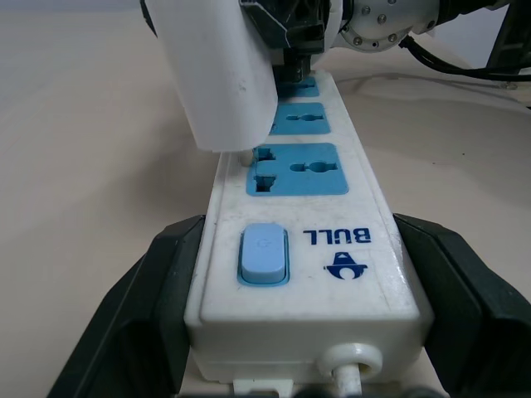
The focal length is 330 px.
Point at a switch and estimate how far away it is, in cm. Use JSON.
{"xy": [262, 254], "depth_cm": 8.1}
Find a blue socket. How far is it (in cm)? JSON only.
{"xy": [300, 169], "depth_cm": 12.2}
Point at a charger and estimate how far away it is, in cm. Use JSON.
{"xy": [220, 70], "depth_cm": 8.2}
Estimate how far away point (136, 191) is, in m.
0.174
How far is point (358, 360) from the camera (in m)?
0.076
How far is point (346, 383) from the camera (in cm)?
7.7
